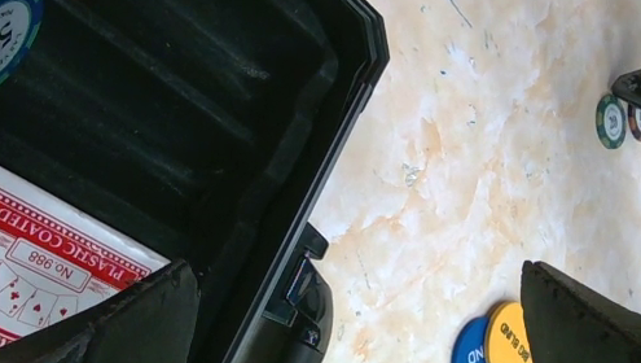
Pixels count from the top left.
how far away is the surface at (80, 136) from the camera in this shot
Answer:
7.6 in
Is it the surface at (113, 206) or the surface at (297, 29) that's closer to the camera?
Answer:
The surface at (113, 206)
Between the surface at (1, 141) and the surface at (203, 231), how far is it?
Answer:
2.6 in
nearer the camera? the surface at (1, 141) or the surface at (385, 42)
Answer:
The surface at (1, 141)
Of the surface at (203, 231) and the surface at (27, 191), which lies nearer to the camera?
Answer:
The surface at (27, 191)
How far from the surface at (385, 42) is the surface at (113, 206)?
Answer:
4.5 in
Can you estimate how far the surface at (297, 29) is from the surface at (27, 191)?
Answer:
4.2 in
